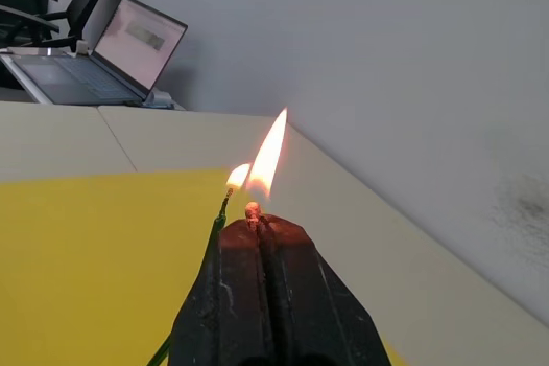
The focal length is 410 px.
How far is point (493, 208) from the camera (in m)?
0.533
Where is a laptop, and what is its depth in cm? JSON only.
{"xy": [127, 61], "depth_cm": 111.7}
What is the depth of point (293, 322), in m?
0.064
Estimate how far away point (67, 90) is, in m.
0.961
